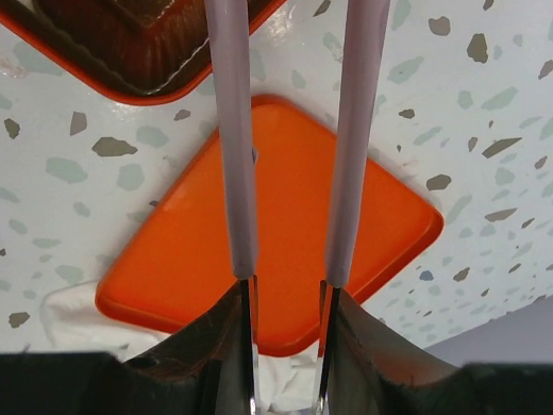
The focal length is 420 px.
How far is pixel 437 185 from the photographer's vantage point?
284mm

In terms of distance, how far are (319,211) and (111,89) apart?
16.3cm

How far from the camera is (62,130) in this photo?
203 mm

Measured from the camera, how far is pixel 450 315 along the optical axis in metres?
0.419

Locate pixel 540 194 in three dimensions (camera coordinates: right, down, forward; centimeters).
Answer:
(20.5, -1.0, 31.6)

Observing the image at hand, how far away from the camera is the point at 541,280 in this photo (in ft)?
1.358

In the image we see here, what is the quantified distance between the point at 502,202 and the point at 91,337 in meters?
0.318

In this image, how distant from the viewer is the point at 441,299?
1.292 feet

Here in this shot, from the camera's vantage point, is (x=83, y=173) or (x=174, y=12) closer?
(x=174, y=12)

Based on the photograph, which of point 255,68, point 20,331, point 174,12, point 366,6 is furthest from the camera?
point 20,331

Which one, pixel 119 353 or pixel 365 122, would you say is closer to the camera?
pixel 365 122

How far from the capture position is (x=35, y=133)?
201mm

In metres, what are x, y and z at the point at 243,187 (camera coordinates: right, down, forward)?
(-0.007, -0.004, 0.089)

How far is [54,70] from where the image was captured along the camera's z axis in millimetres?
185

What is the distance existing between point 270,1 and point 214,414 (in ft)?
0.383

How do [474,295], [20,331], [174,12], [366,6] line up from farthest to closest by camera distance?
1. [474,295]
2. [20,331]
3. [174,12]
4. [366,6]

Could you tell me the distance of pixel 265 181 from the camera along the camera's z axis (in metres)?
0.245

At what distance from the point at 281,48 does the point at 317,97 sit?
0.108 ft

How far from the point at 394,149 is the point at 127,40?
0.161 m

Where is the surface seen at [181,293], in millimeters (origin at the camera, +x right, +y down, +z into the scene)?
(-67, 60, 295)

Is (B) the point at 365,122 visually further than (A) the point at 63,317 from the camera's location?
No

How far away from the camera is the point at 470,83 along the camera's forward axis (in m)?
0.233

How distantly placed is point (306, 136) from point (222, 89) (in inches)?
6.09
